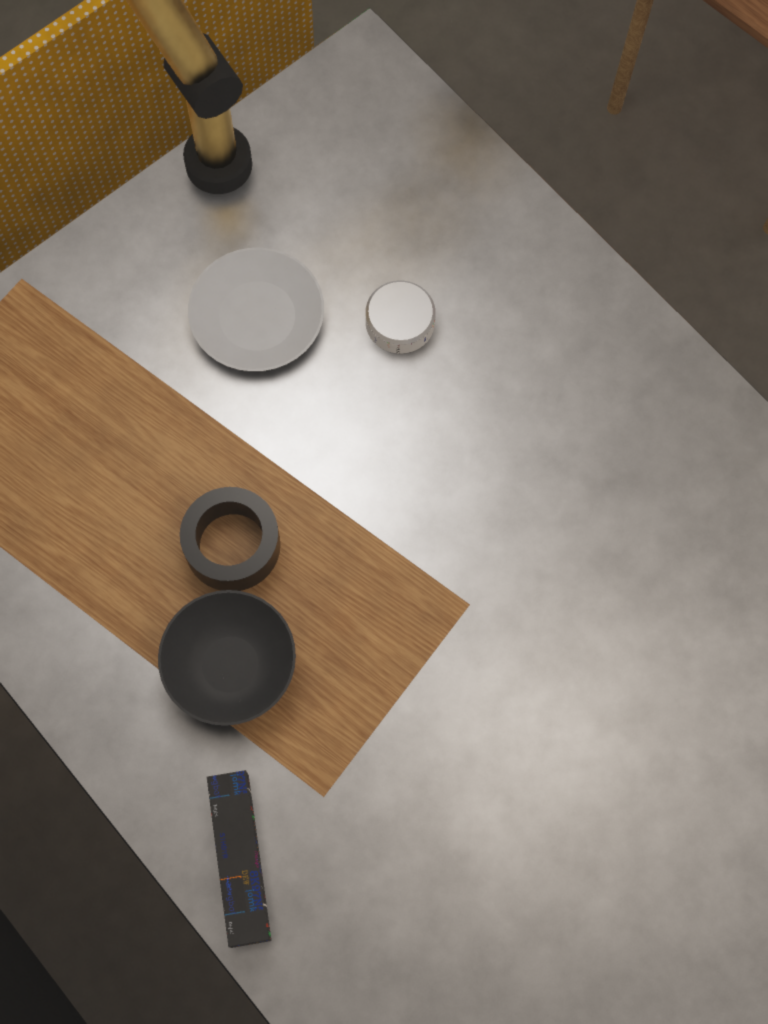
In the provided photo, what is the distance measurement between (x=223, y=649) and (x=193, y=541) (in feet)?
0.42

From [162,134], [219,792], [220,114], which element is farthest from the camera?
[162,134]

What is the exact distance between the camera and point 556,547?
1.68 metres

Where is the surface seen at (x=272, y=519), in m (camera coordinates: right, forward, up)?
(-0.127, 1.633, -0.009)

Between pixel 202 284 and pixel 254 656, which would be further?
pixel 202 284

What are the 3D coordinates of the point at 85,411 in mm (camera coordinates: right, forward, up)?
(-358, 1723, 120)

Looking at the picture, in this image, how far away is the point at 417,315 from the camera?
68.10 inches

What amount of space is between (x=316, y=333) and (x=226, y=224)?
0.20 meters

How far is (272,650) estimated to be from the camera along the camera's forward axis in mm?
1623

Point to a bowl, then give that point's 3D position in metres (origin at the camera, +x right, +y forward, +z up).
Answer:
(226, 657), at (-0.178, 1.628, -0.165)

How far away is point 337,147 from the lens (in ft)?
6.04

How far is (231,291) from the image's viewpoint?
5.809 feet

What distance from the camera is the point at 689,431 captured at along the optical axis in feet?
5.66

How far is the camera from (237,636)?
163.6 centimetres

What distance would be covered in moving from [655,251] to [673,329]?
949mm

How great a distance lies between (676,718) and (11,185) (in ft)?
3.61

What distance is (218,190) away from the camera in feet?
5.92

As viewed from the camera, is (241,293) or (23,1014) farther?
(23,1014)
